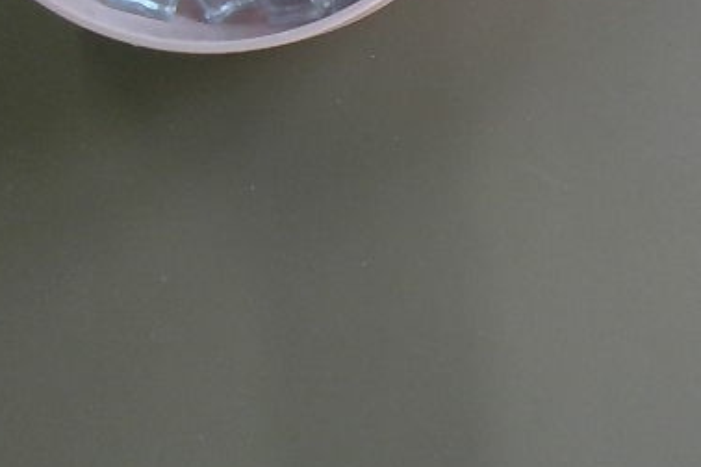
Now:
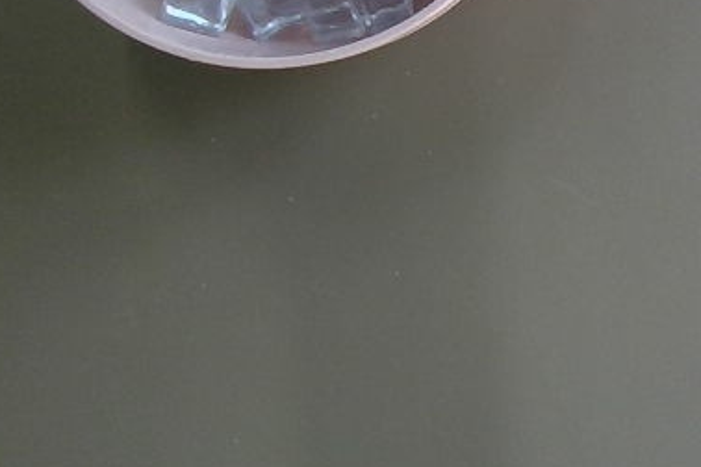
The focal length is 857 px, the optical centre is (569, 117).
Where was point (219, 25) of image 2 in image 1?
[169, 7]
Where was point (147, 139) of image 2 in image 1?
[102, 128]
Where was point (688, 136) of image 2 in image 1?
[664, 118]
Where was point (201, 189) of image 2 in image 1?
[159, 180]
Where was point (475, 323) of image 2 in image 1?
[446, 313]
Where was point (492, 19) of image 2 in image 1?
out of view
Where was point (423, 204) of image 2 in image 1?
[391, 192]
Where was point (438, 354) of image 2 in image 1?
[408, 346]
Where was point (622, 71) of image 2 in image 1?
[595, 51]
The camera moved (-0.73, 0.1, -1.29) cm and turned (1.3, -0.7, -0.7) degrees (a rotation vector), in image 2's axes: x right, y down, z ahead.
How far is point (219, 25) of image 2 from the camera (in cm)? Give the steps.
In image 1: (169, 7)
Lens distortion: small
Corrected for the turn = (169, 7) rotated by (-1.3, 0.7, 0.7) degrees = (184, 22)
Parallax in x = 184 - 219 = -35 px
Pixels from centre = 184 - 569 = -385 px
Depth = (focal length × move right - pixels from centre × move ahead) / parallax = (857 × (-0.73) - (-385) × (-1.29)) / (-35) = (-625.61 - 496.65) / (-35) = -1122.26 / (-35) = 32.1 cm
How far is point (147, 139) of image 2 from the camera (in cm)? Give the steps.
In image 1: (102, 128)
Lens distortion: small
Corrected for the turn = (102, 128) rotated by (-1.3, 0.7, 0.7) degrees = (115, 142)
Parallax in x = 115 - 147 = -32 px
Pixels from centre = 115 - 569 = -454 px
Depth = (focal length × move right - pixels from centre × move ahead) / parallax = (857 × (-0.73) - (-454) × (-1.29)) / (-32) = (-625.61 - 585.66) / (-32) = -1211.27 / (-32) = 37.9 cm
